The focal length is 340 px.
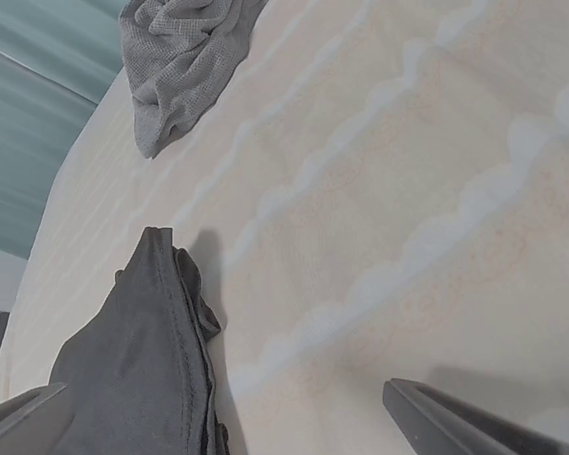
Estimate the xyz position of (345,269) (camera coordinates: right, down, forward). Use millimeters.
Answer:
(27, 18, 149)

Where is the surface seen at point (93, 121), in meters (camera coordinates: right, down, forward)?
(-0.683, -0.391, 1.087)

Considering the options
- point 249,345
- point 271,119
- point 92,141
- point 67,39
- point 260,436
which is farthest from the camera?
point 67,39

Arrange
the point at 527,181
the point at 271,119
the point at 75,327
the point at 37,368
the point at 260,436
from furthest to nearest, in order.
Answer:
the point at 37,368 → the point at 75,327 → the point at 271,119 → the point at 260,436 → the point at 527,181

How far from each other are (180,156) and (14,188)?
210.0 cm

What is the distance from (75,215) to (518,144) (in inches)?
28.62

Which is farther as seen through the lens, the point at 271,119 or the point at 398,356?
the point at 271,119

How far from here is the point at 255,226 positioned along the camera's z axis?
7.97 inches

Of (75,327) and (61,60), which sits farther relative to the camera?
(61,60)

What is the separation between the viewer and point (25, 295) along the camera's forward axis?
77.9cm

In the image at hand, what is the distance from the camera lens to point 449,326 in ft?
0.363

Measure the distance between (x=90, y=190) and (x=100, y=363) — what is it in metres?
0.484

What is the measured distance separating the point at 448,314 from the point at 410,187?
5.4cm

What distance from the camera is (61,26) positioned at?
1.159 m

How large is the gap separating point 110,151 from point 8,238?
220.0cm

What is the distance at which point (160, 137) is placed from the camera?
13.91 inches

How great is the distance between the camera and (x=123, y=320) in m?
0.214

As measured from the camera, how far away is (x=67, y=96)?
4.606 ft

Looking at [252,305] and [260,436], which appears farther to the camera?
[252,305]

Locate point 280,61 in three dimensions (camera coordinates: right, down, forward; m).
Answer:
(0.000, -0.132, 0.259)

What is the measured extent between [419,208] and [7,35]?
1.805m

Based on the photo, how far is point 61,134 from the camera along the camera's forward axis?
1.542m

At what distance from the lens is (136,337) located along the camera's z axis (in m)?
0.197
